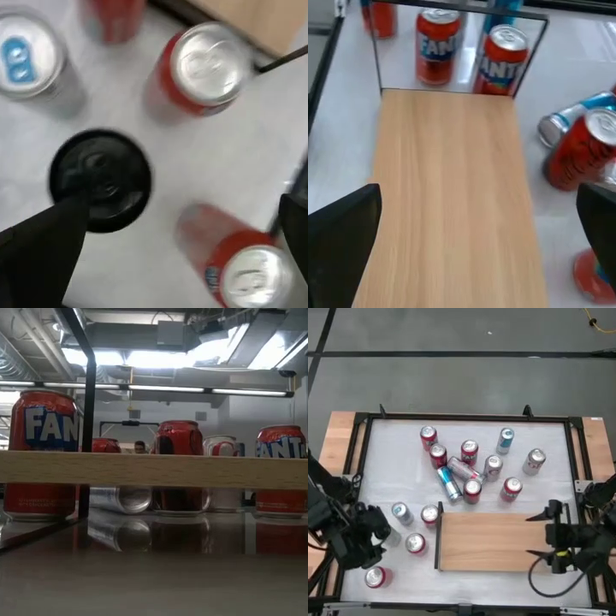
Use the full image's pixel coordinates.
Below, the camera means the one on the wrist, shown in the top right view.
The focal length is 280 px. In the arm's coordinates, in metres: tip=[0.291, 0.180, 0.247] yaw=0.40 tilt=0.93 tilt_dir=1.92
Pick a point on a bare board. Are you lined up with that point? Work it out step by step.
Bare board: at (450, 188)
Going straight down, the gripper lands at: (451, 279)
Offset right in the image ≈ -0.001 m
Offset up in the image ≈ 0.101 m
Image right, in the arm's axes = (cos(yaw), sin(yaw)) = (cos(0.40), sin(0.40)) = (0.921, 0.389)
Image up, in the arm's axes = (-sin(yaw), cos(yaw)) = (-0.389, 0.921)
Move = offset right × image right + offset up × image up = -0.001 × (0.921, 0.389) + 0.101 × (-0.389, 0.921) = (-0.040, 0.093) m
Goal = tip + move = (0.291, 0.180) + (-0.040, 0.093) = (0.251, 0.273) m
Distance to move = √((-0.040)² + 0.093²) = 0.101 m
Lined up (within 0.02 m)? 0.101 ≥ 0.02, so no
